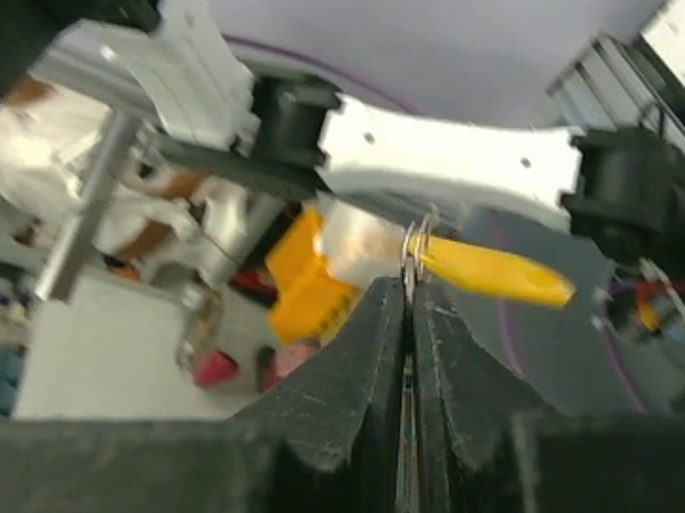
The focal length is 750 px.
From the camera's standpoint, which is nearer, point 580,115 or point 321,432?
point 321,432

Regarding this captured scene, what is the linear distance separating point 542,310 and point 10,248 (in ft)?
9.190

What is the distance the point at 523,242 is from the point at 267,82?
0.355 meters

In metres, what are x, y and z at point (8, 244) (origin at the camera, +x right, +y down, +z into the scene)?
(-1.308, -0.055, 3.076)

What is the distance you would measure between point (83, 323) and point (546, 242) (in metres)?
2.424

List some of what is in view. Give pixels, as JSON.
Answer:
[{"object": "keyring", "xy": [499, 270]}]

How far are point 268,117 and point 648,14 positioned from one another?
1.510ft

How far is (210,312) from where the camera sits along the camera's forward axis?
2.916m

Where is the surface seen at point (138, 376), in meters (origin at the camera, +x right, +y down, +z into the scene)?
(-0.730, 0.429, 2.823)

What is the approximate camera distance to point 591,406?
2.089 feet

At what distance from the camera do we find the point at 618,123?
2.336 feet

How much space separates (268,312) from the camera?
115.84 inches

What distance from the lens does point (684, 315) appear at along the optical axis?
0.575 m

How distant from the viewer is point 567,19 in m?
0.756

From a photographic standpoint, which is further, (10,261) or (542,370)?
(10,261)

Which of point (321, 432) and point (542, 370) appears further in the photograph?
point (542, 370)

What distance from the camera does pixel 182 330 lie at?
308.0 centimetres

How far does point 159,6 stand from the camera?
39.4 centimetres
